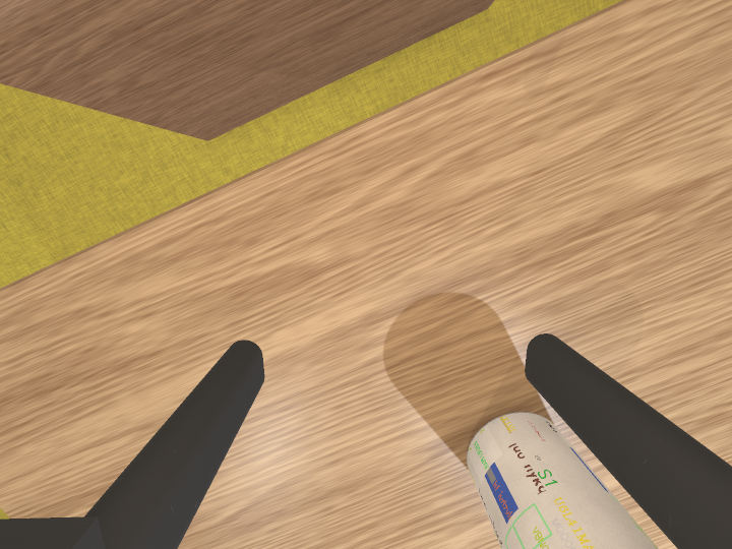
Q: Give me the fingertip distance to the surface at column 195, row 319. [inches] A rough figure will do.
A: 6 inches
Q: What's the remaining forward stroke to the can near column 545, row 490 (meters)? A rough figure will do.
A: 0.05 meters
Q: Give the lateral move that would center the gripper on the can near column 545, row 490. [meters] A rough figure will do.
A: 0.09 meters right
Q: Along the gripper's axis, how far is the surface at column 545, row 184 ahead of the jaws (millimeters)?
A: 113 millimeters
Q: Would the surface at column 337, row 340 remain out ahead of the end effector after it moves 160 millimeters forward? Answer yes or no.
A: no
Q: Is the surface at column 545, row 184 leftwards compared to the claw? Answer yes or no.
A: no
